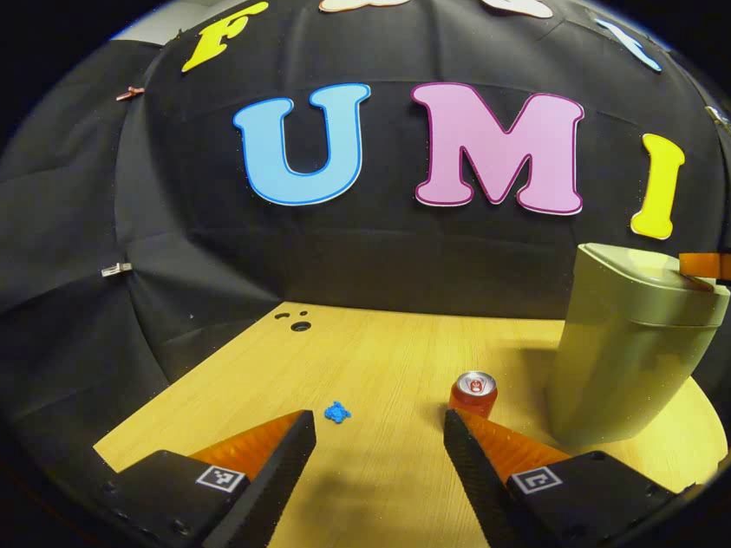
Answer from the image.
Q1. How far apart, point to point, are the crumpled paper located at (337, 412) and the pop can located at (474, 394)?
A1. 0.21 m

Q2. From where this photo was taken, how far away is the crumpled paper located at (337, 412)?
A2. 0.38 m

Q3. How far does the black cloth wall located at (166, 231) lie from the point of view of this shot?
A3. 0.67 m

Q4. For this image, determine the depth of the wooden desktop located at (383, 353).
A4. 0.55 m

